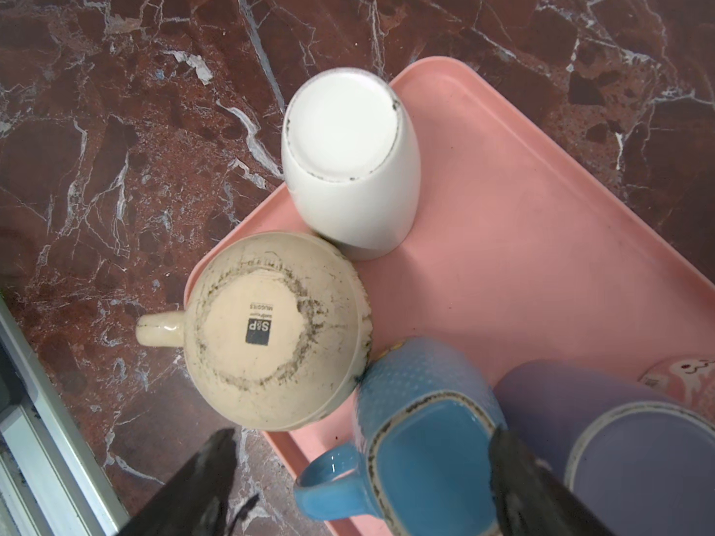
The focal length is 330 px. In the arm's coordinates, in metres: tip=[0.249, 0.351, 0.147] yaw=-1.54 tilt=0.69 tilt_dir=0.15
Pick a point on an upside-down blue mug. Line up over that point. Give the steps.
Upside-down blue mug: at (430, 448)
Where the gripper would land: (370, 414)
Offset right in the picture ≈ 0.023 m
Offset up in the picture ≈ -0.009 m
Picture right, in the arm's axes = (cos(yaw), sin(yaw)) = (cos(-1.54), sin(-1.54)) = (0.031, -1.000)
Picture up, in the arm's axes = (-sin(yaw), cos(yaw)) = (1.000, 0.031)
Move = offset right × picture right + offset up × picture up = 0.023 × (0.031, -1.000) + (-0.009) × (1.000, 0.031) = (-0.008, -0.023) m
New position = tip + move = (0.249, 0.351) + (-0.008, -0.023) = (0.241, 0.328) m
Distance to move = √((-0.008)² + (-0.023)²) = 0.024 m
Lined up already (within 0.02 m)? 0.024 ≥ 0.02, so no
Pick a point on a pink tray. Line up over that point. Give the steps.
Pink tray: at (510, 214)
Where the gripper would land: (370, 414)
Offset right in the picture ≈ 0.092 m
Offset up in the picture ≈ 0.108 m
Picture right, in the arm's axes = (cos(yaw), sin(yaw)) = (cos(-1.54), sin(-1.54)) = (0.031, -1.000)
Picture up, in the arm's axes = (-sin(yaw), cos(yaw)) = (1.000, 0.031)
Move = offset right × picture right + offset up × picture up = 0.092 × (0.031, -1.000) + 0.108 × (1.000, 0.031) = (0.111, -0.089) m
New position = tip + move = (0.249, 0.351) + (0.111, -0.089) = (0.360, 0.262) m
Distance to move = √(0.111² + (-0.089)²) = 0.142 m
Lined up already (within 0.02 m)? 0.142 ≥ 0.02, so no
